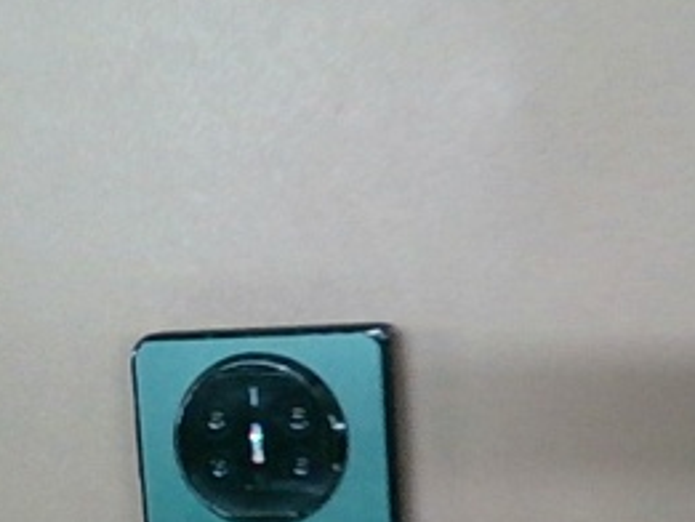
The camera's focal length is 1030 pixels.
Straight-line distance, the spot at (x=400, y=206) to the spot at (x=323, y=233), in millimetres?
approx. 23 mm
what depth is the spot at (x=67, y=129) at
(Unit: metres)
approx. 0.299 m
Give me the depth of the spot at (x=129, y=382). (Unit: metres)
approx. 0.299 m
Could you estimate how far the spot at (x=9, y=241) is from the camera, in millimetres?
approx. 304 mm
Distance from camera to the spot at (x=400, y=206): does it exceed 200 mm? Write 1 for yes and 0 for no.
1
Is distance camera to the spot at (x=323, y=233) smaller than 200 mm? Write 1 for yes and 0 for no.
0
